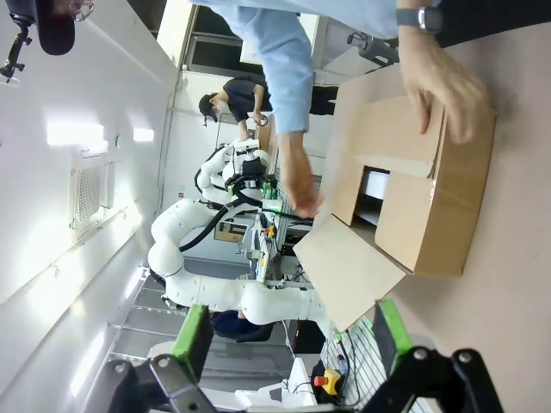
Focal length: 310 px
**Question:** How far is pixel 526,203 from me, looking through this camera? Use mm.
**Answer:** 297mm

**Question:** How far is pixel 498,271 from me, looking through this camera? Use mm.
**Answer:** 336mm

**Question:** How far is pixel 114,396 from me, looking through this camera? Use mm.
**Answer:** 78mm

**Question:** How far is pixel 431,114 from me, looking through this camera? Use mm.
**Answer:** 377mm

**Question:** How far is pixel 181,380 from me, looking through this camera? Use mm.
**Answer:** 89mm

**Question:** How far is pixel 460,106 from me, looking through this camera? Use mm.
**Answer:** 304mm

